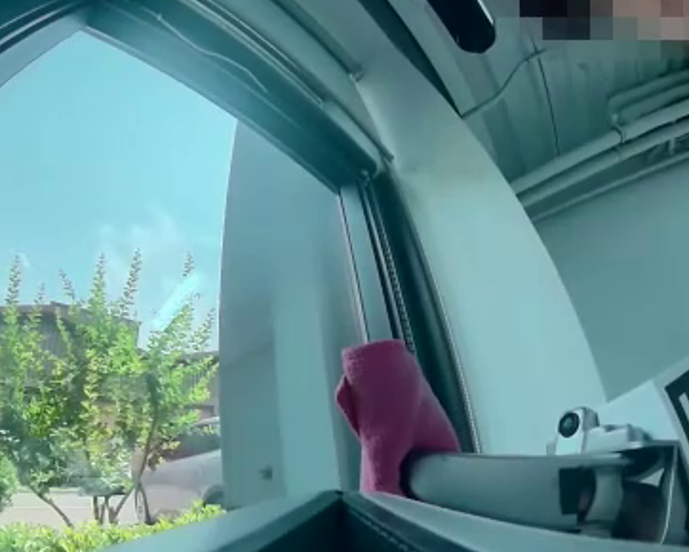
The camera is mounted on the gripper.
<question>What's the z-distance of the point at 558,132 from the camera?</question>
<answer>1.710 meters</answer>
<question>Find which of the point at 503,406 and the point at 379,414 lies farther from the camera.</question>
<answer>the point at 503,406</answer>
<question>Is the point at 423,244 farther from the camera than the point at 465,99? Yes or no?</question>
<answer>no</answer>
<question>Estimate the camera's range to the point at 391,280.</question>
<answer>0.573 meters</answer>
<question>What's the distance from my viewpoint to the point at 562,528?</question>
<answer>0.072 meters</answer>
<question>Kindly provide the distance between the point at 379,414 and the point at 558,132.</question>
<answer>2.410 meters</answer>
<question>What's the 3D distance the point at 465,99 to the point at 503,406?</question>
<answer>1.546 meters</answer>
